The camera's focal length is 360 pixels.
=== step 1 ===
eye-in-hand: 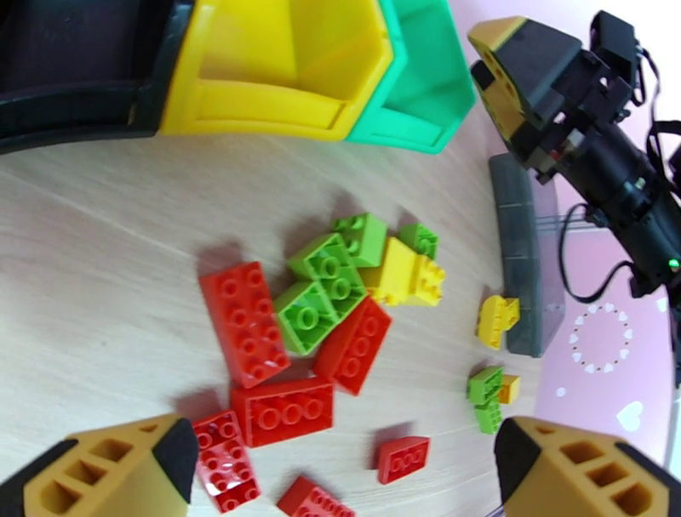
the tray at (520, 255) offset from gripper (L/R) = 9 inches to the right
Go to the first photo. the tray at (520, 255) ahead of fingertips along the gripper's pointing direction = 14 inches
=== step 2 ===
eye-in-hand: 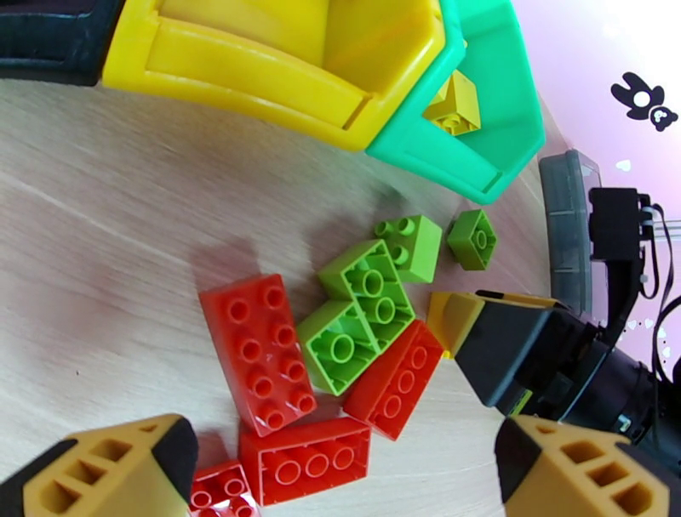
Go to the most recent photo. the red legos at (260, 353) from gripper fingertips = 2 inches
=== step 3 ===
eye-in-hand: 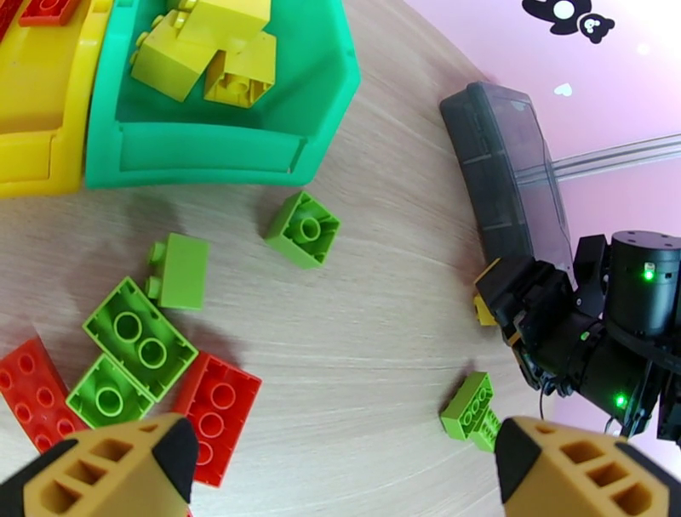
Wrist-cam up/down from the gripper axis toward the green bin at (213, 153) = up
